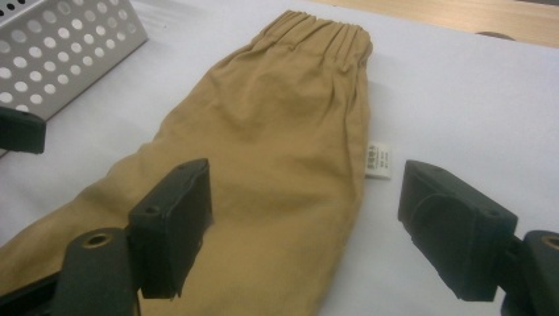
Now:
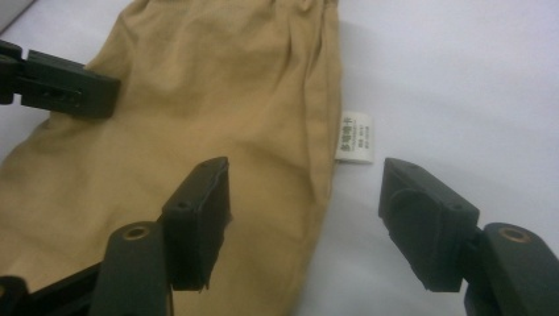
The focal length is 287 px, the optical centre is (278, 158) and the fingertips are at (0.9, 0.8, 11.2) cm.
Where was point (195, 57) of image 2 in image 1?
[262, 98]
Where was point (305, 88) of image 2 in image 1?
[346, 122]
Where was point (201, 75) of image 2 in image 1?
[265, 111]
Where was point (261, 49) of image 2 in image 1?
[312, 95]
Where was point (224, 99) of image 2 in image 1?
[280, 128]
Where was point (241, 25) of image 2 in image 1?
[298, 79]
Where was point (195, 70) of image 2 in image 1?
[261, 107]
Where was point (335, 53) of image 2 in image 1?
[366, 100]
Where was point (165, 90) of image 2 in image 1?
[236, 119]
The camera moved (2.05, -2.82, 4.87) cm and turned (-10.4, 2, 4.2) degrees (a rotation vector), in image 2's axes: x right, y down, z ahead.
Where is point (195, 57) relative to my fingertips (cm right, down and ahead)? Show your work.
Same point in image 1: (262, 98)
Lens distortion: small
Corrected for the turn = (262, 98) rotated by (10.4, -2, -4.2) degrees = (244, 42)
Parallax in x = 244 − 195 = 49 px
Pixels from centre = 244 − 278 = -34 px
Depth = (focal length × move right − pixels from centre × move ahead) ÷ parallax = (287 × 2.05 − (-34) × 4.87) ÷ 49 = (588.35 − (-165.58)) ÷ 49 = 753.93 ÷ 49 = 15.4 cm
Right of the camera = (x − centre x) × depth ÷ focal length = (195 − 278) × 15.4 ÷ 287 = -4.5 cm
Down from the camera = (y − centre y) × depth ÷ focal length = (57 − 158) × 15.4 ÷ 287 = -5.4 cm
From the fingertips = (right, down, depth) − fingertips = (-4.5, -5.4, 15.4) − (0.9, 0.8, 11.2) = (-5.4, -6.2, 4.2) cm
Would the fingertips close on that exact spot? no
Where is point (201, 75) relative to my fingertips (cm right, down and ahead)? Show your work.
Same point in image 1: (265, 111)
Lens distortion: small
Corrected for the turn = (265, 111) rotated by (10.4, -2, -4.2) degrees = (248, 57)
Parallax in x = 248 − 201 = 47 px
Pixels from centre = 248 − 278 = -30 px
Depth = (focal length × move right − pixels from centre × move ahead) ÷ parallax = (287 × 2.05 − (-30) × 4.87) ÷ 47 = (588.35 − (-146.1)) ÷ 47 = 734.45 ÷ 47 = 15.6 cm
Right of the camera = (x − centre x) × depth ÷ focal length = (201 − 278) × 15.6 ÷ 287 = -4.2 cm
Down from the camera = (y − centre y) × depth ÷ focal length = (75 − 158) × 15.6 ÷ 287 = -4.5 cm
From the fingertips = (right, down, depth) − fingertips = (-4.2, -4.5, 15.6) − (0.9, 0.8, 11.2) = (-5.1, -5.3, 4.4) cm
Would the fingertips close on that exact spot? no
